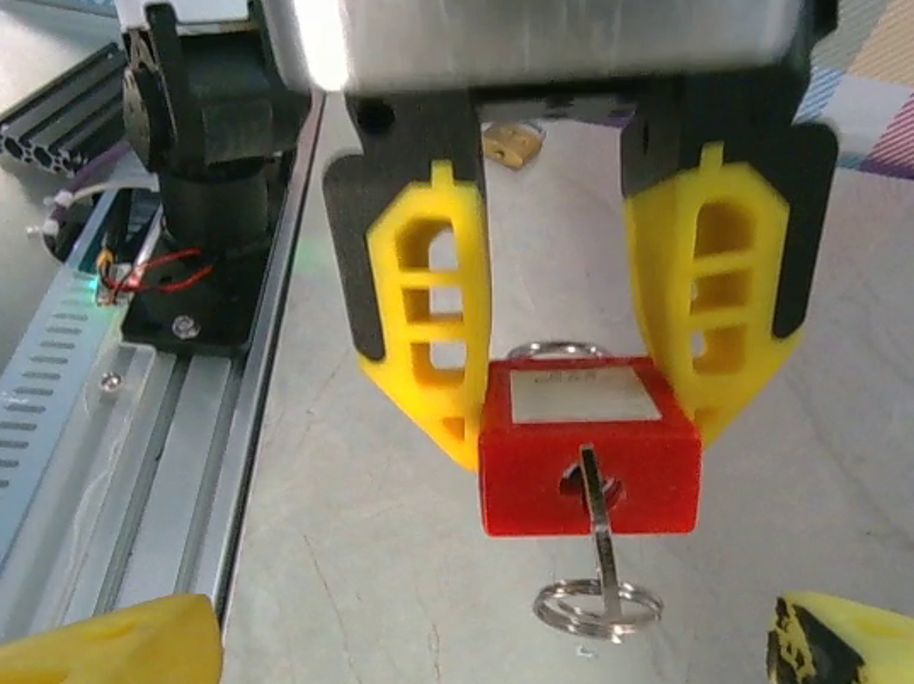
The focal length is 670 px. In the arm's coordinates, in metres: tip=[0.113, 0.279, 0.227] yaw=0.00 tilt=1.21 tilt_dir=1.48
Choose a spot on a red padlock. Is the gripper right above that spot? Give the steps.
Red padlock: pixel (535, 478)
Where the gripper would land: below the image
Error right in the image: about 0.008 m
Error up in the image: about 0.028 m
Image right, in the arm's axes = (cos(yaw), sin(yaw)) = (cos(0.00), sin(0.00)) = (1.000, 0.000)
Image up, in the arm's axes = (-sin(yaw), cos(yaw)) = (0.000, 1.000)
Move = error right * image right + error up * image up = 0.008 * (1.000, 0.000) + 0.028 * (0.000, 1.000) = (0.008, 0.028) m
Target = tip + move = (0.113, 0.279) + (0.008, 0.028) = (0.121, 0.307) m
Distance to move = sqrt(0.008^2 + 0.028^2) = 0.029 m
Lined up (within 0.02 m)? 0.029 >= 0.02, so no
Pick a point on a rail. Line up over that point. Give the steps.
Rail: pixel (154, 427)
Where the gripper would land: below the image
Error right in the image: about -0.127 m
Error up in the image: about 0.177 m
Image right, in the arm's axes = (cos(yaw), sin(yaw)) = (cos(0.00), sin(0.00)) = (1.000, 0.000)
Image up, in the arm's axes = (-sin(yaw), cos(yaw)) = (0.000, 1.000)
Move = error right * image right + error up * image up = -0.127 * (1.000, 0.000) + 0.177 * (0.000, 1.000) = (-0.127, 0.177) m
Target = tip + move = (0.113, 0.279) + (-0.127, 0.177) = (-0.014, 0.456) m
Distance to move = sqrt((-0.127)^2 + 0.177^2) = 0.218 m
Lined up already (within 0.02 m)? 0.218 >= 0.02, so no
